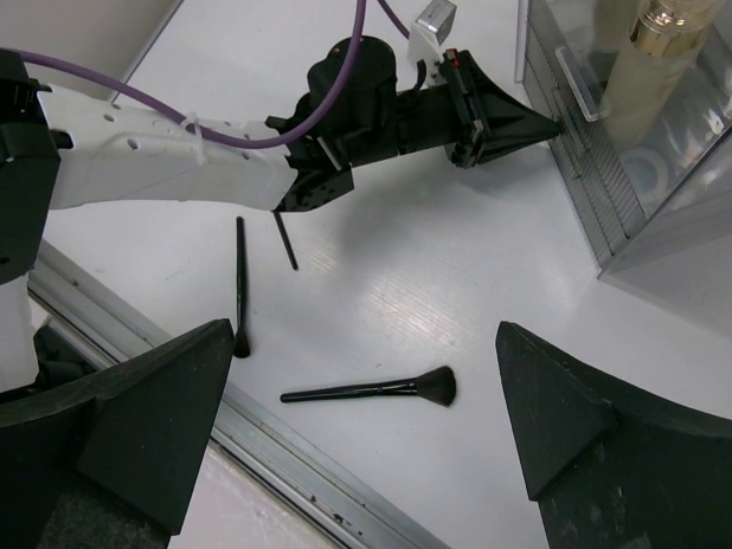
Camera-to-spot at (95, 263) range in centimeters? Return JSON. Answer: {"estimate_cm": 63.5}
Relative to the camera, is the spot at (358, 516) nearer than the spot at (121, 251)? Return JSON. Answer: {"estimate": true}
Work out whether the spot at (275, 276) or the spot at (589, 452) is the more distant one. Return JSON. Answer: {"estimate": "spot at (275, 276)"}
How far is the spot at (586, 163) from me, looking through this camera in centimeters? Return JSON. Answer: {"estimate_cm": 40.2}
